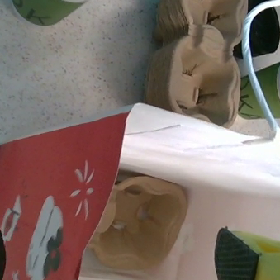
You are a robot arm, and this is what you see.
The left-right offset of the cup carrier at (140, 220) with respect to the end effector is 3.6 centimetres to the right.
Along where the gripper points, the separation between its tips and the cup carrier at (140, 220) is 22.5 centimetres.
